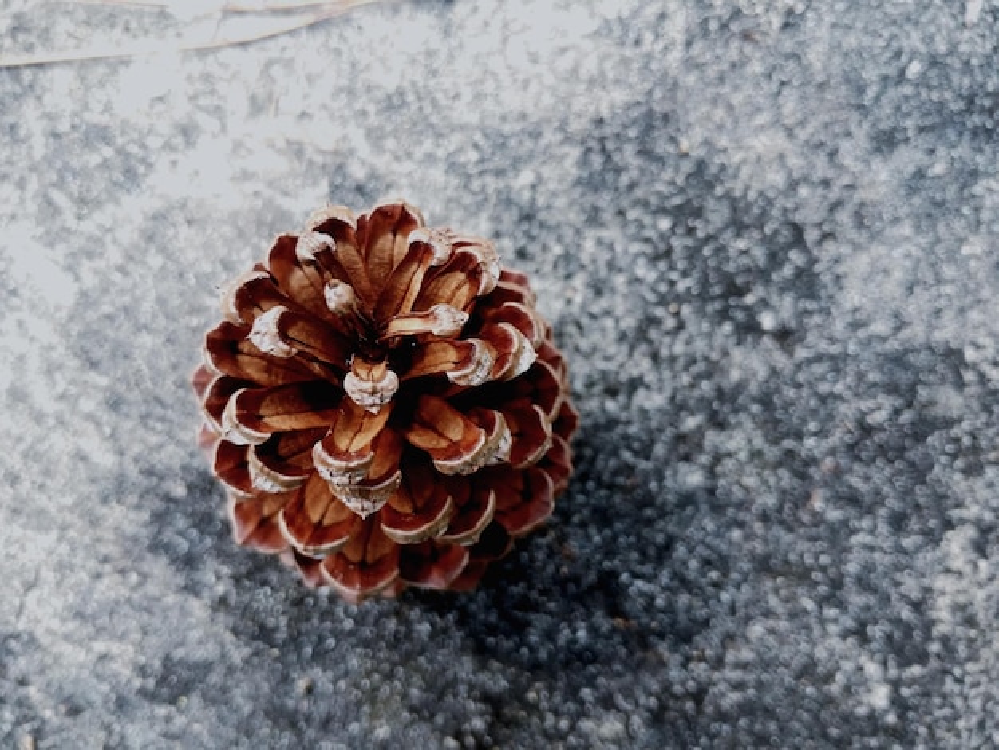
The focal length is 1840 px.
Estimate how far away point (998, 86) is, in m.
0.329
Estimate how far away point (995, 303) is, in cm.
32.5
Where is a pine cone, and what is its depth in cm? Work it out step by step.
Position in the image: (385, 404)
Opposite edges: (308, 222), (461, 589)
Span in pixels = √((461 − 308)² + (589 − 222)²) = 398 px
Actual span ≈ 6.3 cm
Distance = focal length × actual span / span in pixels = 1840 × 6.3 / 398 = 29.1 cm
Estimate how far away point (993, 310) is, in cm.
32.5
